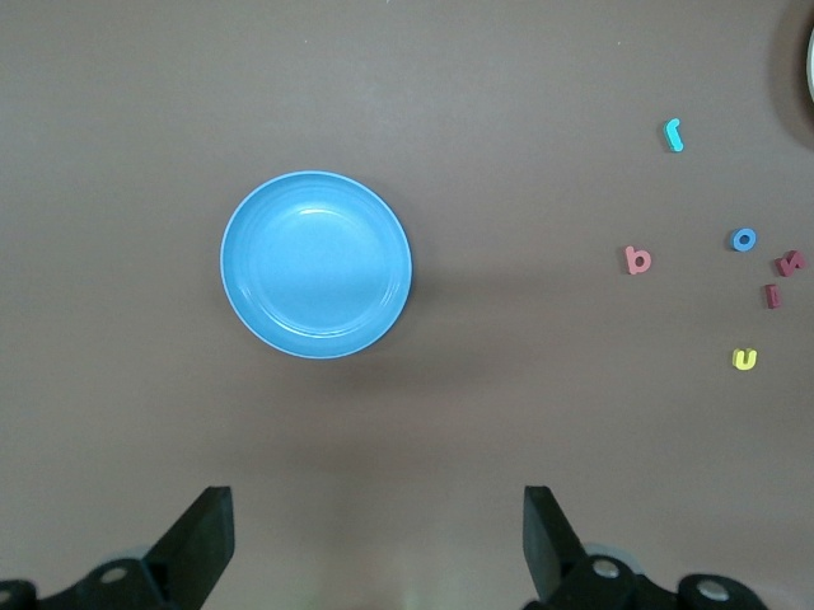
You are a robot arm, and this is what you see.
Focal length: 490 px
### In this picture, how far from the camera is the blue plate? Give it in mm. Number only.
521

### For a two-finger grasp, how wide is the blue plate? Give it in mm. Number only.
195

